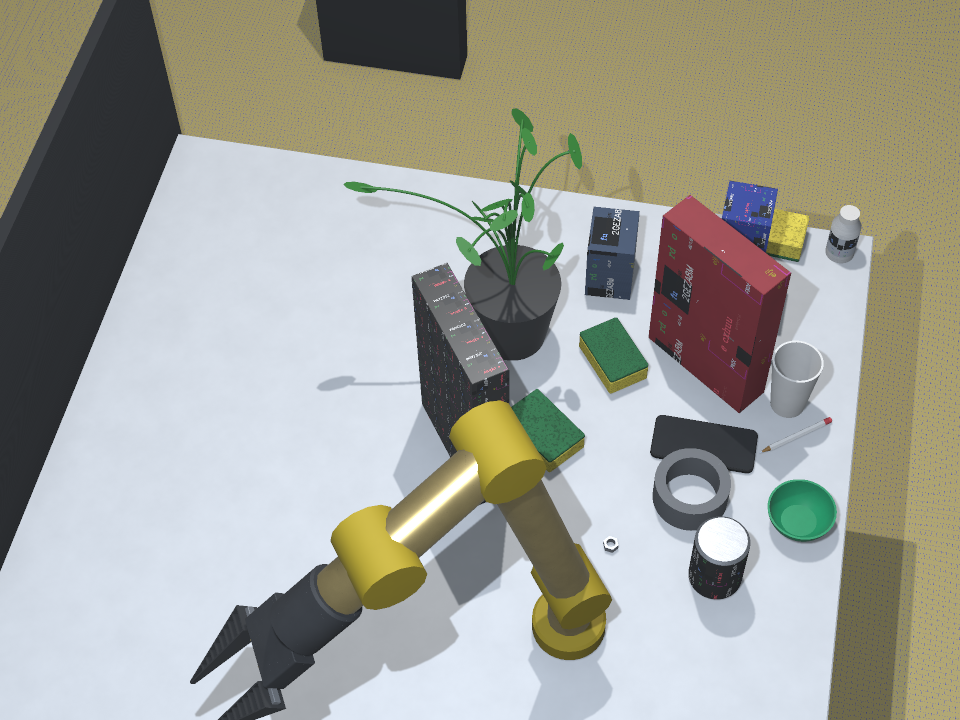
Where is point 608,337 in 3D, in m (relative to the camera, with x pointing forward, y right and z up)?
(2.506, 0.193, 0.034)

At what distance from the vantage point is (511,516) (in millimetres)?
1898

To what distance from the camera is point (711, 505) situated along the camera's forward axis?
2.33 meters

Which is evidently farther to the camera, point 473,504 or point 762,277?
point 762,277

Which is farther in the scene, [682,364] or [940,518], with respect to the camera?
[940,518]

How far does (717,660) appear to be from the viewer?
88.60 inches

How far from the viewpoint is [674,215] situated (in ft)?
7.55

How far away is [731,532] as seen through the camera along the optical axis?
2235 mm

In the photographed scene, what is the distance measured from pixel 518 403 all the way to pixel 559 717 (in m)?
0.47

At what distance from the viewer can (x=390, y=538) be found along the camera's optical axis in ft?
5.78

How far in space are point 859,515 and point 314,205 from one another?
4.225 ft

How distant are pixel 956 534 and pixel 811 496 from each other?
1.00 m

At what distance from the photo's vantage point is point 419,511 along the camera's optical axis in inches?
69.57

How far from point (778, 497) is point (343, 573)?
2.687 ft

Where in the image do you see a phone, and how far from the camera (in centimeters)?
(707,439), 243.6 centimeters

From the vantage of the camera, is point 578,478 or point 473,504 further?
point 578,478

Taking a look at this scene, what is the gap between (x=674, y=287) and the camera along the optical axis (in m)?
2.40

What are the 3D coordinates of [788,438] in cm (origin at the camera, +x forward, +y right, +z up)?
(243.5, 44.9, -11.4)
